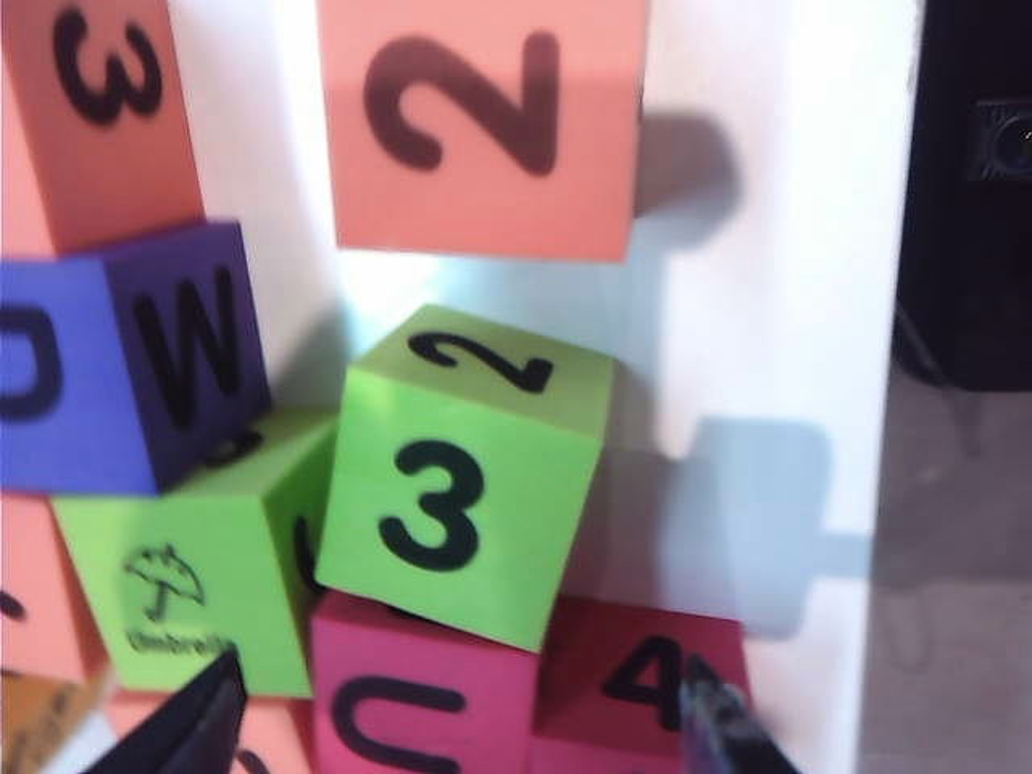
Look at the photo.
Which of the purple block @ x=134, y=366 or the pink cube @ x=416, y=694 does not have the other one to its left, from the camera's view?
the purple block
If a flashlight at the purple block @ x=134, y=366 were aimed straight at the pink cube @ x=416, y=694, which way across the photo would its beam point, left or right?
right
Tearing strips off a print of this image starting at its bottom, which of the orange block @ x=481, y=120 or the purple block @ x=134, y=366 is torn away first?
the purple block
